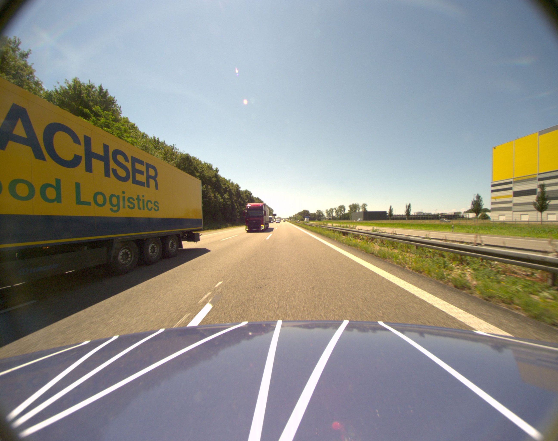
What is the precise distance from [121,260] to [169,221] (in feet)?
8.69

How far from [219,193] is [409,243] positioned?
51.0m

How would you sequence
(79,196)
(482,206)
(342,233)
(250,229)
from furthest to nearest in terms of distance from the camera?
(482,206), (250,229), (342,233), (79,196)

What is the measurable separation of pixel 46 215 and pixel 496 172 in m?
109

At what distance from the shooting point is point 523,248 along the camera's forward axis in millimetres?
10845

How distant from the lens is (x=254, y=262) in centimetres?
776

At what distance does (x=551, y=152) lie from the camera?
57105 millimetres

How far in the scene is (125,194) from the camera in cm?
587

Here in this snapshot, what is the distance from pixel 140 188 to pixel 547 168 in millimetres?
99273

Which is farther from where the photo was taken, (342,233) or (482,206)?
(482,206)

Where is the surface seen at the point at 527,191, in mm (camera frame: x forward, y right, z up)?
(62348, 78880, 9888)

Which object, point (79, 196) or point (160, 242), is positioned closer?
point (79, 196)

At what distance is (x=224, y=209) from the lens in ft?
176

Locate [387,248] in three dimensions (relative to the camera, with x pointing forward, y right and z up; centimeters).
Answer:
(973, 532, -128)

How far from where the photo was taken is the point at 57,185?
408 cm

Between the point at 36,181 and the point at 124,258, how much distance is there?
114 inches

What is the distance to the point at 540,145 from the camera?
59445mm

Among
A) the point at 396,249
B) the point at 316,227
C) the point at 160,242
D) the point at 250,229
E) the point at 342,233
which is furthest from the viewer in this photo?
the point at 316,227

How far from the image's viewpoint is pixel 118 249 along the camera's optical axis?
5.55 meters

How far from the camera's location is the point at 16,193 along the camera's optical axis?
135 inches

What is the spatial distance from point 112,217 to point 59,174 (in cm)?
153

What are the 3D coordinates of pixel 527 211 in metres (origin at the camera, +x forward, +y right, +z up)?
(62.52, 79.11, 3.54)

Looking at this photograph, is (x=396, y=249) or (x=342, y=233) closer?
(x=396, y=249)
